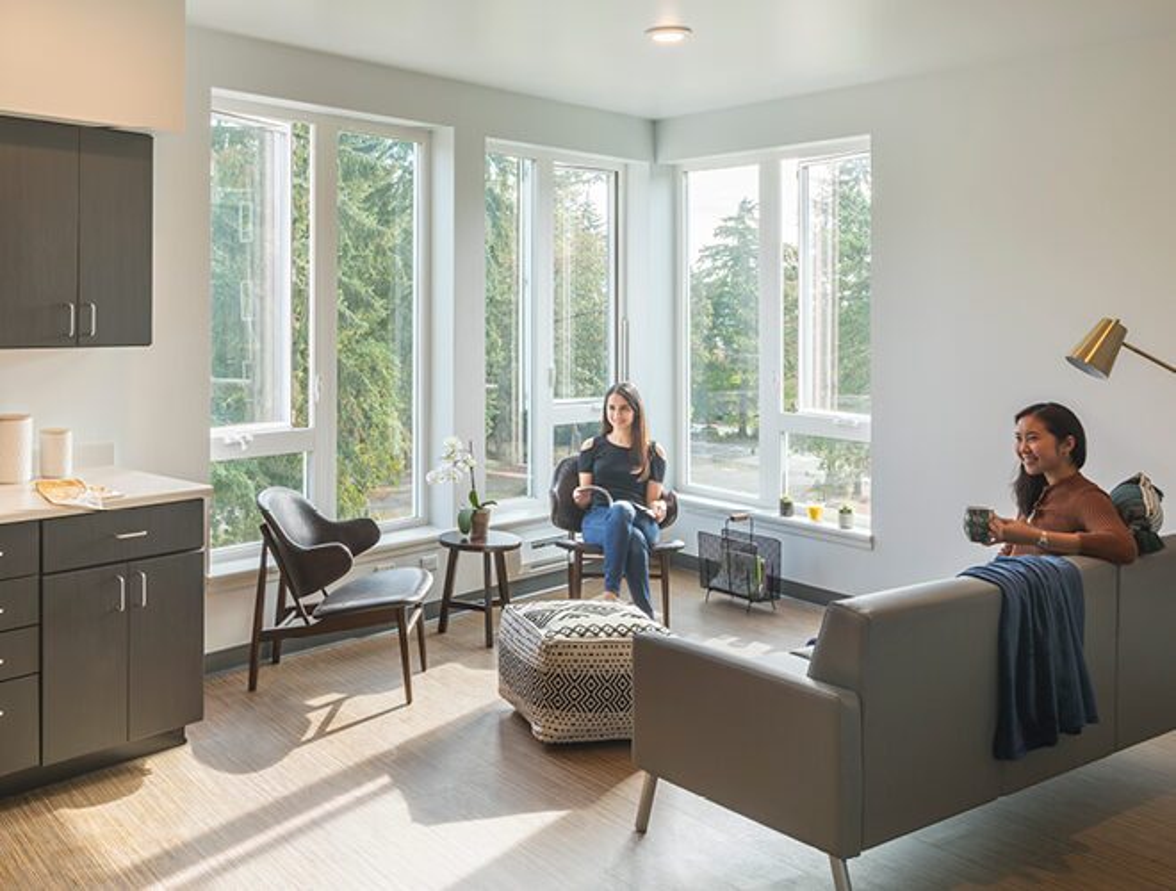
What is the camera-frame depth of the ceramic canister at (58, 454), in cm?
382.2
